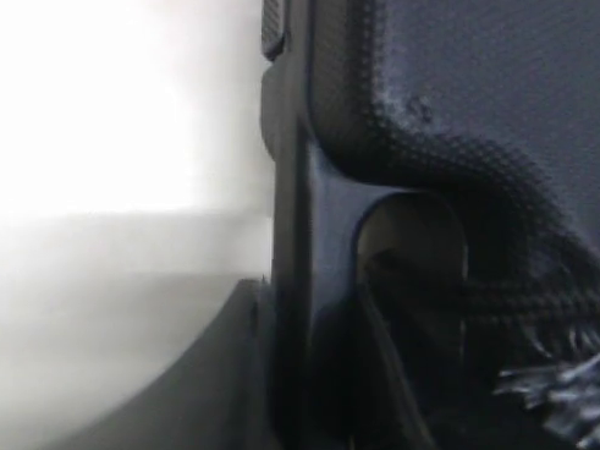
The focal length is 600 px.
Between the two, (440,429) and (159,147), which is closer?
(440,429)

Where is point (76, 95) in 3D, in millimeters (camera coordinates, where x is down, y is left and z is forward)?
(-38, 65, 177)

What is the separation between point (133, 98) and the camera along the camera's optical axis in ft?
0.593

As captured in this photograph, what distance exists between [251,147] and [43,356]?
83 millimetres

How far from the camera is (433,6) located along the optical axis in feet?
0.314

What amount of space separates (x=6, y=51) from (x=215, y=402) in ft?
0.465

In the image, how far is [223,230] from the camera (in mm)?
185

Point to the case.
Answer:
(518, 37)

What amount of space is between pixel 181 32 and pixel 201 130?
3.1 cm

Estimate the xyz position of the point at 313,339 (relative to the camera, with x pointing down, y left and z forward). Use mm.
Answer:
(19, -2, 103)

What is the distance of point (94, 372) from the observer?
0.174 m

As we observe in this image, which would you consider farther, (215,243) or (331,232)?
(215,243)

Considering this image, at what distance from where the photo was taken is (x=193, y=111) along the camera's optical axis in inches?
7.28

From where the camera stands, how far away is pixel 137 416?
7.1 cm

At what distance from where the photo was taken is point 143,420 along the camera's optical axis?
0.069m

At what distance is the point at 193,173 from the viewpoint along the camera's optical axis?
18.4cm

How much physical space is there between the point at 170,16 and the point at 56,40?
0.034 m

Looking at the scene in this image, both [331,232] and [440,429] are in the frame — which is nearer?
[440,429]
